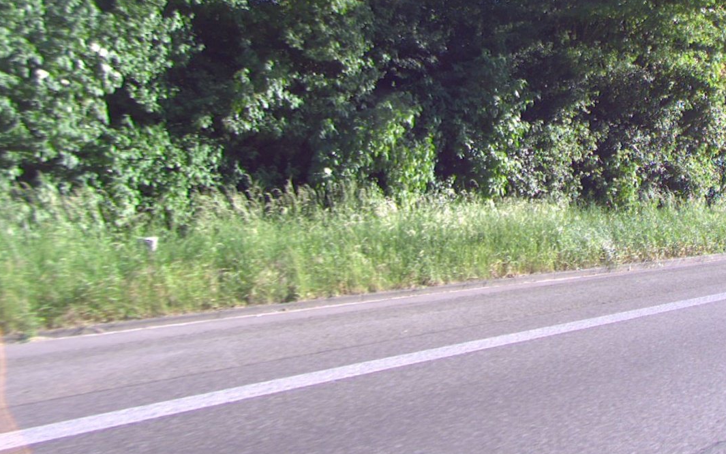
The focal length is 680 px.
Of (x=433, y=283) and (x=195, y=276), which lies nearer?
(x=195, y=276)

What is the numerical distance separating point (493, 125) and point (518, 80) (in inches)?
46.6

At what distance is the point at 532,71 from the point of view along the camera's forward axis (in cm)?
1647

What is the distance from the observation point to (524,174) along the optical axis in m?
16.2

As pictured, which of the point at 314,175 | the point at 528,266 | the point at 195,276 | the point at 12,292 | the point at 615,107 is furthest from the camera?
the point at 615,107

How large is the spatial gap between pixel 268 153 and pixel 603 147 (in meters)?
10.3

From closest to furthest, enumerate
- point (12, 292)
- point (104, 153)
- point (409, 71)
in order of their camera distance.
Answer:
point (12, 292) → point (104, 153) → point (409, 71)

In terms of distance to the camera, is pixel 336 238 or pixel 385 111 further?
pixel 385 111

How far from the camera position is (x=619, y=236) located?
13223mm

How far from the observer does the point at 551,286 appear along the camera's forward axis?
32.9 ft

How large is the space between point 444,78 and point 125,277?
9770 millimetres

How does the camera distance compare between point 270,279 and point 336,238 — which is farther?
point 336,238

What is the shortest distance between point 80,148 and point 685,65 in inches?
631

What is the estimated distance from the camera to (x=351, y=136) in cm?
1236

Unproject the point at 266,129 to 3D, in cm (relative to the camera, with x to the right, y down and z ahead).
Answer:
(-163, -164, 1196)

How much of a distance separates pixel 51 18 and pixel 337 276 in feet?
18.0

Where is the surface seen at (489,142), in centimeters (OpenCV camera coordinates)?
(286, -183, 1490)

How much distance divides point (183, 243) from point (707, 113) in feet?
61.7

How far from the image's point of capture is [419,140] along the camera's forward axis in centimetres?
1389

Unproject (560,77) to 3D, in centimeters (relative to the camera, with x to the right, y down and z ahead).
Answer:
(511, -373, 1690)

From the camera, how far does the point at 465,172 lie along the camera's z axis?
15.3 m

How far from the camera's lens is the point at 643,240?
13273mm

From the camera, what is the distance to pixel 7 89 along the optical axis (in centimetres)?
945
